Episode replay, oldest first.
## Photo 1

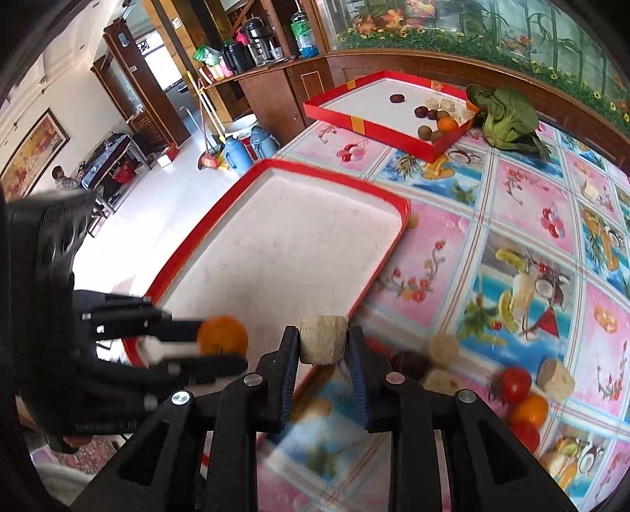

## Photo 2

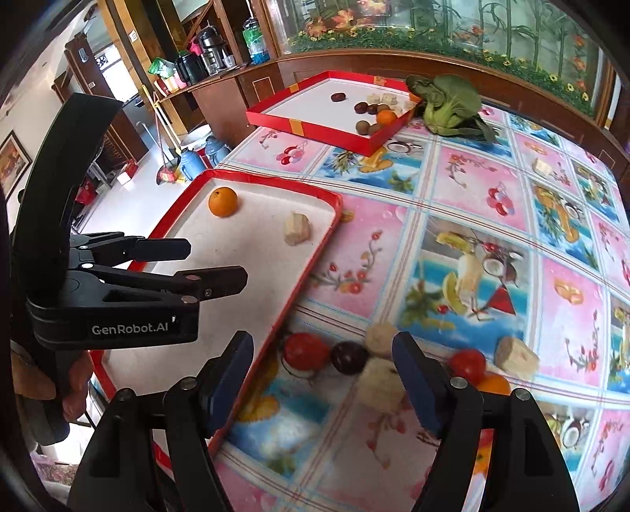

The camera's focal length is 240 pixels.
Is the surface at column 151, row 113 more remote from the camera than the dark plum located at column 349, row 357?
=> Yep.
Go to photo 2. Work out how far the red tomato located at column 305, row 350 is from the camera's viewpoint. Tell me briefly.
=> Approximately 16.4 cm.
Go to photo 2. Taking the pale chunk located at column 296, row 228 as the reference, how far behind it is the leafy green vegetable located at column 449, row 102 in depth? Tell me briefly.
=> About 3.7 cm further away.
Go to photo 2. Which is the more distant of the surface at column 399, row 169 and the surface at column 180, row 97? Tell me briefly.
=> Looks like the surface at column 180, row 97.
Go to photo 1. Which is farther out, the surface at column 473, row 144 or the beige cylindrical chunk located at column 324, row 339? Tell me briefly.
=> The surface at column 473, row 144 is more distant.
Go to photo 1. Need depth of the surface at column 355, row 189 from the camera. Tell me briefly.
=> I'd estimate 24.8 cm.
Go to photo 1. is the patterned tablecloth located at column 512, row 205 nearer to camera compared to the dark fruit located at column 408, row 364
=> Nope.
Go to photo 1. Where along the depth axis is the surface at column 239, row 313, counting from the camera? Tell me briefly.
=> I'd estimate 22.4 cm.
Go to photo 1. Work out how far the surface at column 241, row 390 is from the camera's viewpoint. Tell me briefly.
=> Depth: 7.0 cm.
